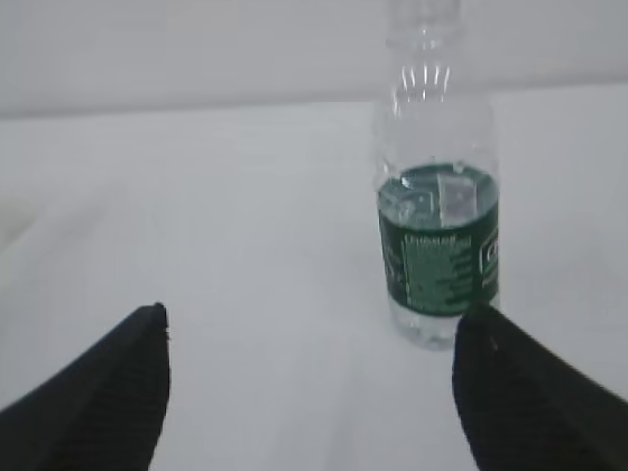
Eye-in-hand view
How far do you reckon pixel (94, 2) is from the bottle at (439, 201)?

Approximately 18.6 in

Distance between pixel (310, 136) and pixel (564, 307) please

Approximately 11.3 in

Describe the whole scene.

A clear bottle with a green label stands upright on a plain white surface, right of the middle of the view. Two dark gripper fingers reach in from the bottom corners. The background is pale and mostly empty, and the image is a little blurry.

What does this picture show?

A clear plastic bottle with a green label stands on a white surface, with the dark fingers of a gripper in front of it.

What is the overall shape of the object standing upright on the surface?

A cylinder with a narrower neck

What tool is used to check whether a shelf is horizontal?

A spirit level

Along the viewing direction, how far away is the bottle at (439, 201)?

Approximately 10.1 in

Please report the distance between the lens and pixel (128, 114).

Approximately 24.9 in

